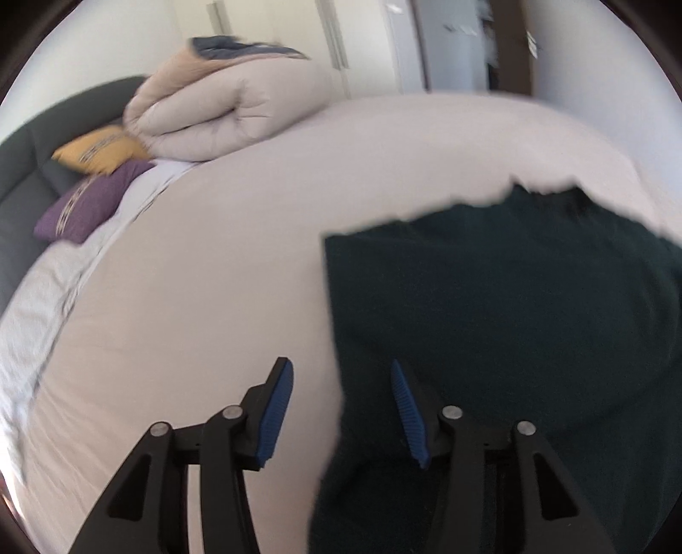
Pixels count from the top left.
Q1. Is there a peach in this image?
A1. no

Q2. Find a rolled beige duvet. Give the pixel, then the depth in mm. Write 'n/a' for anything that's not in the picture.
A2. (225, 114), 621 mm

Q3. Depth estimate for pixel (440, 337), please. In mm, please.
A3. 122 mm

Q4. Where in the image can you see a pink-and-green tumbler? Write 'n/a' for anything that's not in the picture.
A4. n/a

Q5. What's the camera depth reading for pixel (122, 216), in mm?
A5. 525 mm

